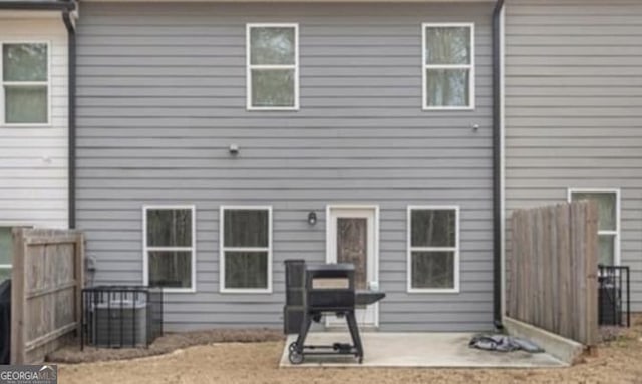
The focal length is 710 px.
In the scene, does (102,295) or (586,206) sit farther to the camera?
(102,295)

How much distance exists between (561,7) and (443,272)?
13.4ft

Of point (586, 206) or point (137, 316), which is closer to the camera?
point (586, 206)

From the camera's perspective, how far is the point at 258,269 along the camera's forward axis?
9906 millimetres

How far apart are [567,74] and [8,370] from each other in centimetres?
798

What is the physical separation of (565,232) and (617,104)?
3.12 m

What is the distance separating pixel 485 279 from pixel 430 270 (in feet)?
2.51

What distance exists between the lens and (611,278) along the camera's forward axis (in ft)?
30.8

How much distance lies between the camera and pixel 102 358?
324 inches

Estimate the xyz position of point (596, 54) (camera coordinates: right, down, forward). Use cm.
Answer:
(389, -194, 995)

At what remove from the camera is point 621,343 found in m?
8.14

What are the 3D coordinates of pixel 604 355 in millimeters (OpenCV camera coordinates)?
(2991, 1726, 7445)

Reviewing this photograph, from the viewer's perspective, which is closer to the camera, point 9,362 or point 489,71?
point 9,362

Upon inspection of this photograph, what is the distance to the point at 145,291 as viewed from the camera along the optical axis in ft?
29.9

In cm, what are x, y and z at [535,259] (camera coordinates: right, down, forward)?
(266, 83, 875)

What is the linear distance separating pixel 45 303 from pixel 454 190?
18.2ft

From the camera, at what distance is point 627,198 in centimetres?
995

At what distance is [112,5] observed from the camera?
9.93m

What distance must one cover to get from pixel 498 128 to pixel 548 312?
110 inches

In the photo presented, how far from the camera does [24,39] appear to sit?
9953 millimetres

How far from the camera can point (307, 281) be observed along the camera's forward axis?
24.4 feet
